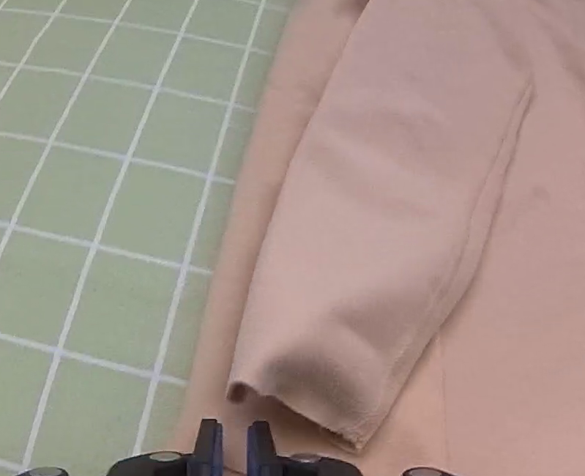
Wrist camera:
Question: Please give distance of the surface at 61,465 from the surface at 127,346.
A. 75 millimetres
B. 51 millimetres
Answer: B.

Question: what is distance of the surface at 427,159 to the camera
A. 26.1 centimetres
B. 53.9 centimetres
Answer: A.

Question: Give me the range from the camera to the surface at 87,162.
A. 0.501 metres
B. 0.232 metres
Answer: B.

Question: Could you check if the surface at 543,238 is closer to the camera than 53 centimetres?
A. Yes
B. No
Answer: A.

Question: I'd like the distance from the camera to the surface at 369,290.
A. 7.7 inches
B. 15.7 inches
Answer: A.

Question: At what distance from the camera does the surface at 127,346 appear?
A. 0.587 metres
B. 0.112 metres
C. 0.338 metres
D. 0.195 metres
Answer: D.

